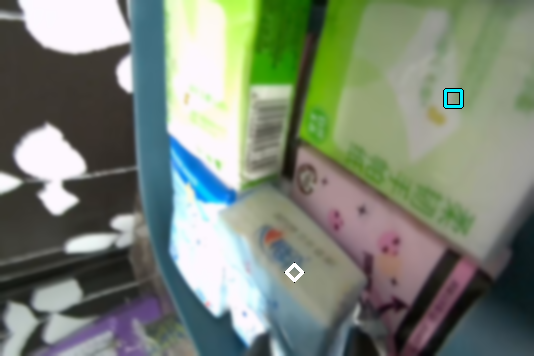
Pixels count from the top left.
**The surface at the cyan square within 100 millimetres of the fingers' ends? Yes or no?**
Yes

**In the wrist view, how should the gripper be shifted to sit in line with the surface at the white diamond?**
5 millimetres to the left and 26 millimetres up in the gripper's frame.

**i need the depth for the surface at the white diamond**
Roughly 86 millimetres.

